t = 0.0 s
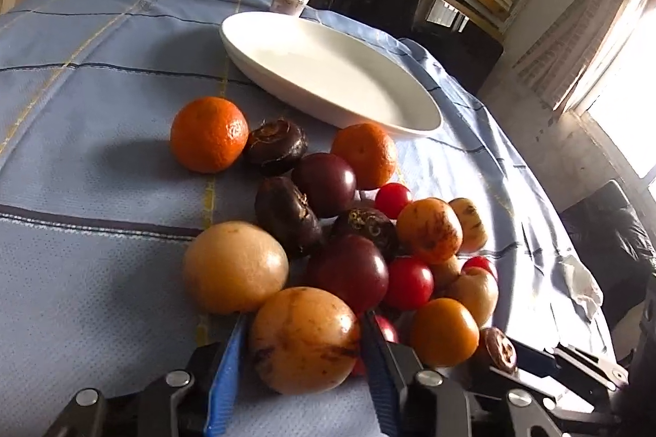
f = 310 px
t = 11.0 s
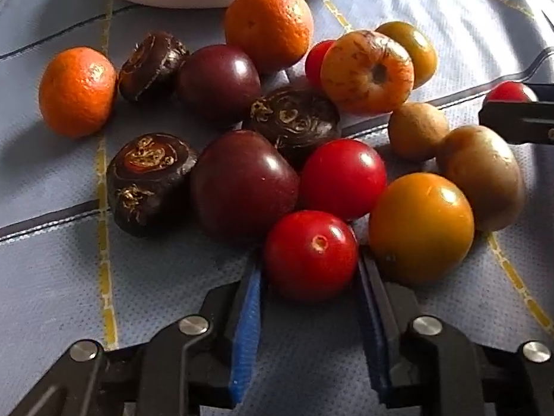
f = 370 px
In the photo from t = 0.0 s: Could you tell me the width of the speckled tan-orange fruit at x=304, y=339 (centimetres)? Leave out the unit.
4.1
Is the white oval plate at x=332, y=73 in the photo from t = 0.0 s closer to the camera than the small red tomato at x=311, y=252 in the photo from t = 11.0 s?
no
